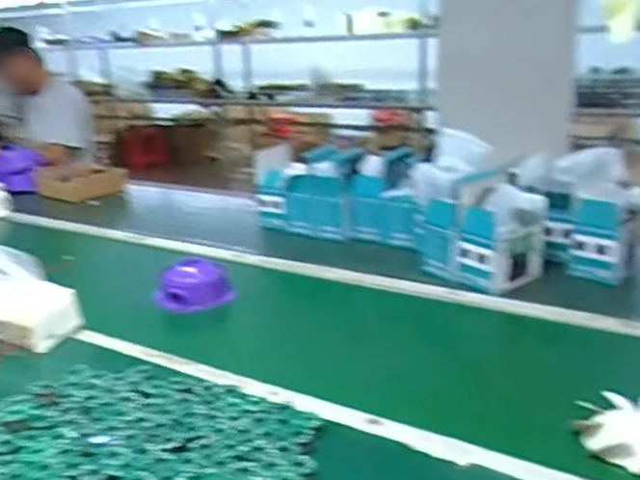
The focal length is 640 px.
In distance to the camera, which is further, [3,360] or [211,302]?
[211,302]

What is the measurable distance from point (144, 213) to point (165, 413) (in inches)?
52.44

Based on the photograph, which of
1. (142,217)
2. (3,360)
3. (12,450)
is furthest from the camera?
(142,217)

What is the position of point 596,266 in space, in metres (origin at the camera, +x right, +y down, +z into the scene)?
(0.525, 0.050, 1.216)

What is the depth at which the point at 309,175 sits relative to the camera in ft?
5.087

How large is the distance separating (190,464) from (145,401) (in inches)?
6.07

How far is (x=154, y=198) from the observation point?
6.754 ft

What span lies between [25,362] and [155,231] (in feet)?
3.438

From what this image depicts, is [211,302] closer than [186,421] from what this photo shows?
No

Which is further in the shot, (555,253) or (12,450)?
(555,253)

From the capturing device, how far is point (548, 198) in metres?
1.267

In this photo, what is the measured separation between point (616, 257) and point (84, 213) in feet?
5.157

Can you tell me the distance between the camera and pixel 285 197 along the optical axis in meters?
1.617

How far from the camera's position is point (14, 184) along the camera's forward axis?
2.127 m

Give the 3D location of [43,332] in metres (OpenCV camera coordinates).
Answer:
(-0.444, 0.148, 1.016)

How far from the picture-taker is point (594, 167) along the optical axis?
1338 mm

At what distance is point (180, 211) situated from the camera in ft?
6.585

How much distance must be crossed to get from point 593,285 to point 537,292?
0.129 metres

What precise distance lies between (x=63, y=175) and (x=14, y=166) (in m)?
0.246

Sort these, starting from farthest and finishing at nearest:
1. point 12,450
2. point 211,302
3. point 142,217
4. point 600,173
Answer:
point 142,217 > point 600,173 > point 211,302 > point 12,450

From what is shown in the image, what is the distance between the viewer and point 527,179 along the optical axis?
1290 millimetres

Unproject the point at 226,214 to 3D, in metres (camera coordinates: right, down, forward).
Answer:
(-0.289, -0.079, 1.948)

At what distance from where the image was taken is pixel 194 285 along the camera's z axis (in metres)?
1.192
